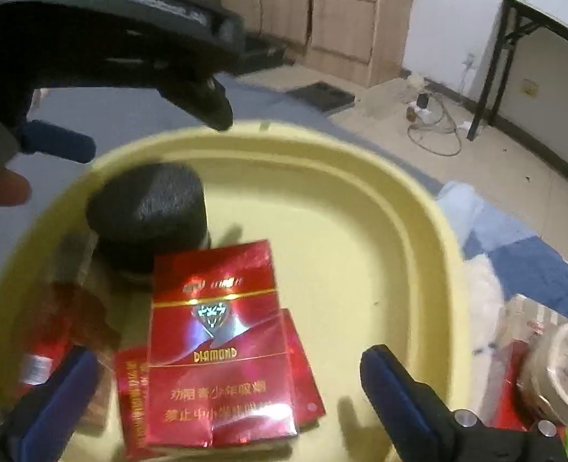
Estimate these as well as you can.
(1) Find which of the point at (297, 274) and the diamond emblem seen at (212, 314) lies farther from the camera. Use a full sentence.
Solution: Comparing the diamond emblem seen at (212, 314) and the point at (297, 274), the more distant object is the point at (297, 274).
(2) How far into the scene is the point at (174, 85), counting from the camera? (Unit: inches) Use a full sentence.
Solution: The camera depth at the point at (174, 85) is 3.9 in.
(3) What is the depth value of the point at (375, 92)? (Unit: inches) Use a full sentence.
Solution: From where the picture was taken, the point at (375, 92) is about 58.4 in away.
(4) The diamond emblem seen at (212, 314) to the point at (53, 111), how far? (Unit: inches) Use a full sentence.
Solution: As the crow flies, the diamond emblem seen at (212, 314) to the point at (53, 111) is 14.1 in.
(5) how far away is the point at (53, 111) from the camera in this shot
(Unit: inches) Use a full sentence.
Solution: The photo places the point at (53, 111) at a depth of 12.4 in.
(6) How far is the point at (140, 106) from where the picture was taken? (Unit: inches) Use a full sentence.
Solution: Looking through the camera, the point at (140, 106) is about 12.4 in away.
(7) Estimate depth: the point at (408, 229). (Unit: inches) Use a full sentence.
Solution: The camera is separated from the point at (408, 229) by 7.1 in.
